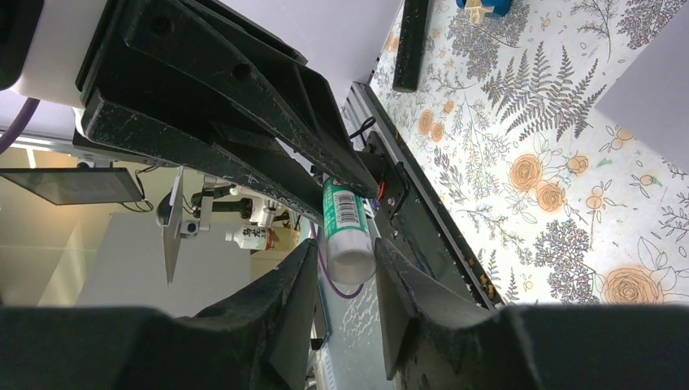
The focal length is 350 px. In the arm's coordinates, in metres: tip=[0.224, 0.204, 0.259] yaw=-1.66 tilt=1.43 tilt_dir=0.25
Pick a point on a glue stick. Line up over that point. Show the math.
Glue stick: at (348, 239)
Where the gripper would land: (680, 269)
Error right in the picture ≈ 0.011 m (measured parallel to the ground, though from here the point appears left of the landing spot)
Error up in the picture ≈ -0.001 m
Picture right, in the arm's axes = (cos(yaw), sin(yaw)) = (cos(-1.66), sin(-1.66)) = (-0.089, -0.996)
Picture up, in the arm's axes = (-sin(yaw), cos(yaw)) = (0.996, -0.089)
Move = error right × picture right + error up × picture up = 0.011 × (-0.089, -0.996) + (-0.001) × (0.996, -0.089) = (-0.002, -0.011) m
New position = tip + move = (0.224, 0.204) + (-0.002, -0.011) = (0.222, 0.193) m
Distance to move = √((-0.002)² + (-0.011)²) = 0.011 m
Lined up before the move (within 0.02 m)? 0.011 < 0.02, so yes
